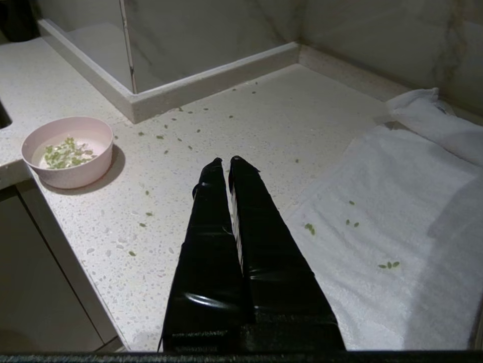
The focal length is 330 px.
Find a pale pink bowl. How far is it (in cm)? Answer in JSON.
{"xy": [91, 131], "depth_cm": 48.7}
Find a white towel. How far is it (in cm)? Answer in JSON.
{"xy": [433, 208], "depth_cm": 40.2}
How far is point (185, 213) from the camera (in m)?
0.409
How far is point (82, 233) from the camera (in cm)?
38.7
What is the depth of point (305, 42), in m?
0.702
